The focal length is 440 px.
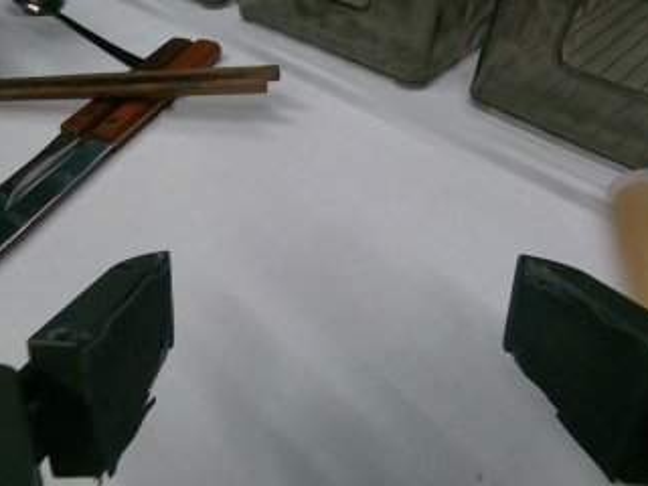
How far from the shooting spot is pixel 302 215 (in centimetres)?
17.7

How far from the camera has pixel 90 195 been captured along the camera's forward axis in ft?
0.611

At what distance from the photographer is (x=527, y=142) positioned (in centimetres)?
20.5

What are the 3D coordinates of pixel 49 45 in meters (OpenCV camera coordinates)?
(-0.183, -0.132, 0.279)

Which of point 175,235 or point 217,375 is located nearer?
point 217,375

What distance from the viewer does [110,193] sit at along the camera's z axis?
0.615ft

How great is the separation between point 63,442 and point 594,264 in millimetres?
168

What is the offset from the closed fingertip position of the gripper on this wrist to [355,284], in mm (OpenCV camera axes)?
(9, 6, 44)

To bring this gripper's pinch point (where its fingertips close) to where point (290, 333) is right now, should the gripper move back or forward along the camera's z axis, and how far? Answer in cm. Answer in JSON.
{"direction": "forward", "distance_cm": 3.1}

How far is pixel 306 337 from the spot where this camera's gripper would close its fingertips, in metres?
0.038

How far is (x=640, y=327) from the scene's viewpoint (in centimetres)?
6.8

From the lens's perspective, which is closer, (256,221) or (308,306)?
(308,306)

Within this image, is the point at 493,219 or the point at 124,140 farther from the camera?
the point at 124,140

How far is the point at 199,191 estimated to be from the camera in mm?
187

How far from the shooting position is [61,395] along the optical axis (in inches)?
2.36

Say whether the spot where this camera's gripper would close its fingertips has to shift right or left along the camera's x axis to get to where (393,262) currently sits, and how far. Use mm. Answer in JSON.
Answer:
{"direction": "right", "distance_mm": 24}

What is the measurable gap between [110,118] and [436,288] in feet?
0.559

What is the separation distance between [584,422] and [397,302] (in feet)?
0.255

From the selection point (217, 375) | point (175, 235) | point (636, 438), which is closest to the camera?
point (636, 438)

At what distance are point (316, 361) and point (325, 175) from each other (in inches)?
3.41

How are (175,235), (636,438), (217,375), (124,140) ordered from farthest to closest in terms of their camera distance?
(124,140), (175,235), (217,375), (636,438)

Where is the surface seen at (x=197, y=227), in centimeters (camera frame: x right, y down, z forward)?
(-5.1, -0.6, 17.4)

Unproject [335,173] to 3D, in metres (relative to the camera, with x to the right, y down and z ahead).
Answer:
(0.005, -0.031, 0.193)

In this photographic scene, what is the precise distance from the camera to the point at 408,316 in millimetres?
148

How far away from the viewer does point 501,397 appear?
13.0cm

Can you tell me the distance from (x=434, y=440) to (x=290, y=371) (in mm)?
45

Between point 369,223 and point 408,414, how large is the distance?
0.074 metres
